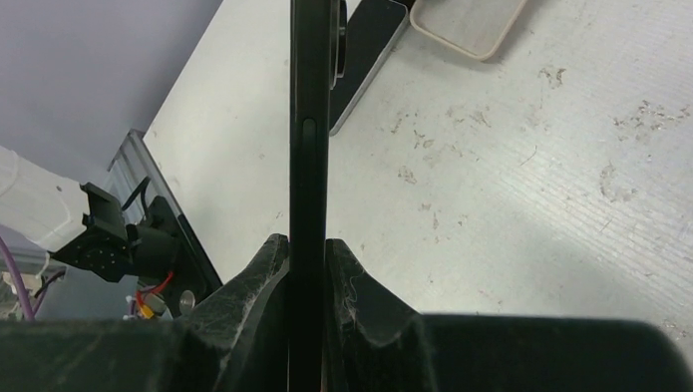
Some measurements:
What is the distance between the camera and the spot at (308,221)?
About 10 cm.
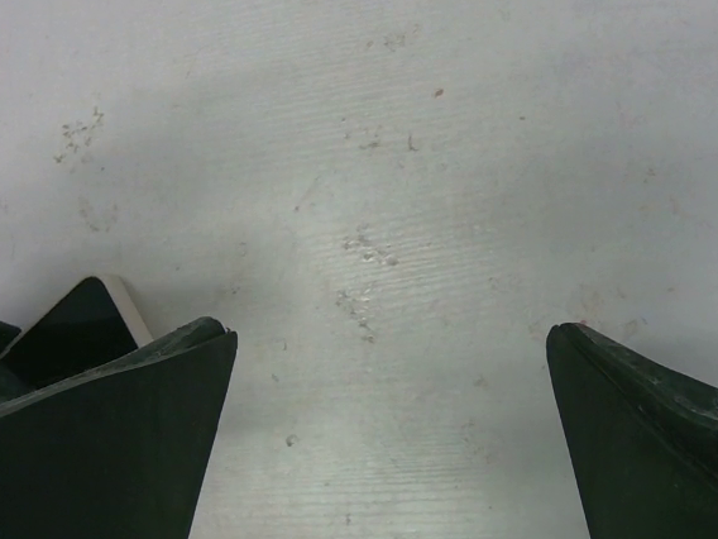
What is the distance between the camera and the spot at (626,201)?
About 24 cm.
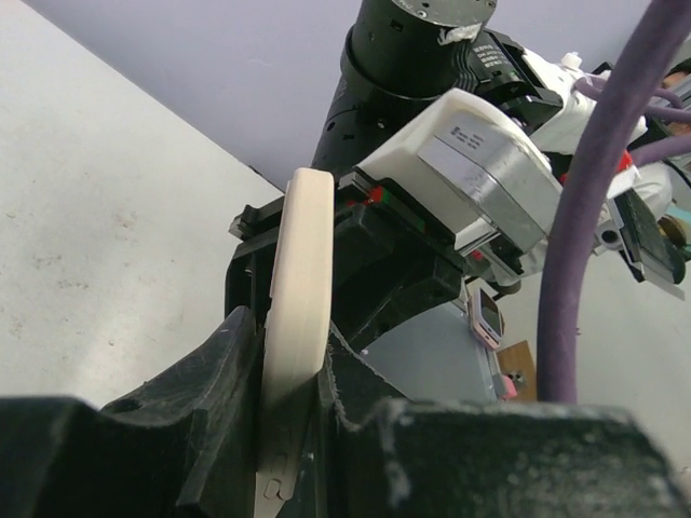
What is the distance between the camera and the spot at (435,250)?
About 20 cm.
